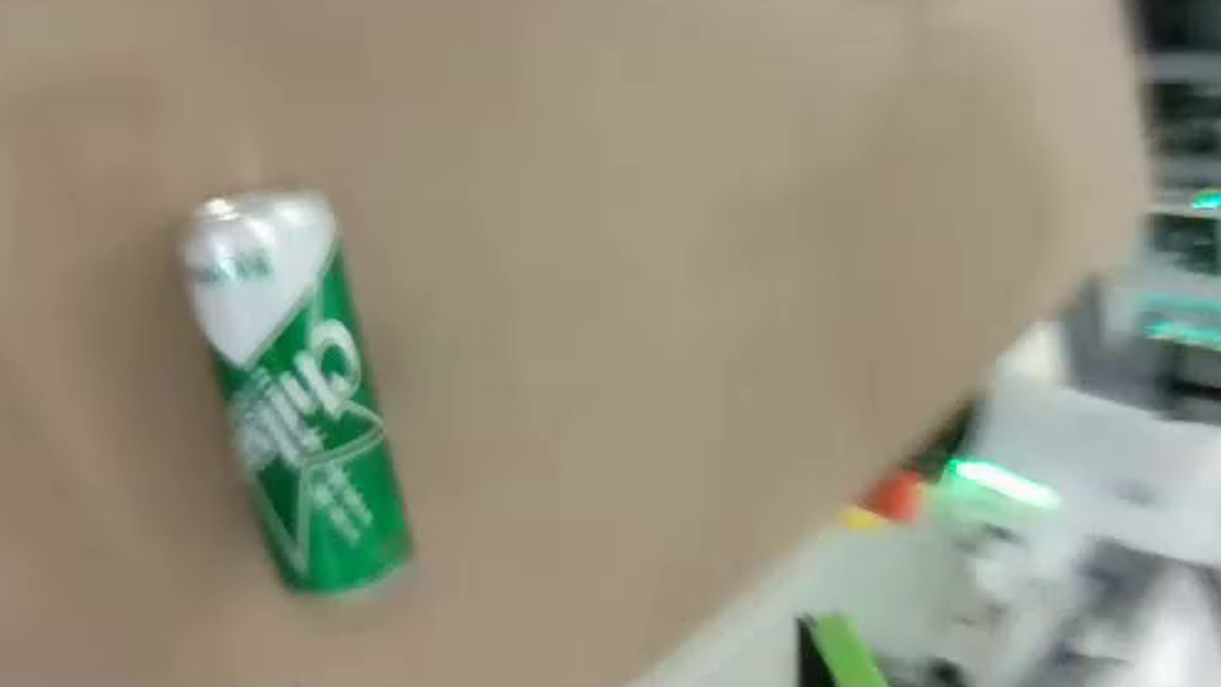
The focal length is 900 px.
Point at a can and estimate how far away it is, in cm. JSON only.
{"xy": [260, 250], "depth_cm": 26.7}
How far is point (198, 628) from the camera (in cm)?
32.3
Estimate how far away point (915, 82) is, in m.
0.485
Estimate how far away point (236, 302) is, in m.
0.269
